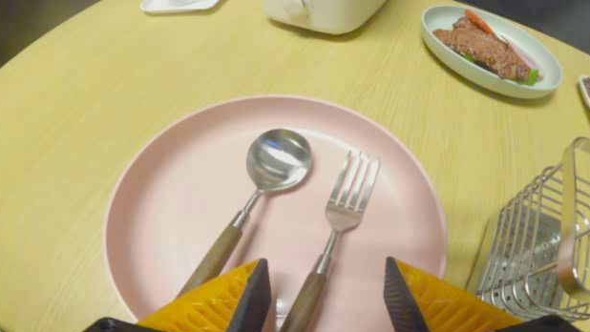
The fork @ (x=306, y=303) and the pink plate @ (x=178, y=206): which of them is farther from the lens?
pink plate
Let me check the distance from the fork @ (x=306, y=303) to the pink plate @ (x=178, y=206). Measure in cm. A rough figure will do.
11
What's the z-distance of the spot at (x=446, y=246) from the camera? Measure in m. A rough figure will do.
0.16
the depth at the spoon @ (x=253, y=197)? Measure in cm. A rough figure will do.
20
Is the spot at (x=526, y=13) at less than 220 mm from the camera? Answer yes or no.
No
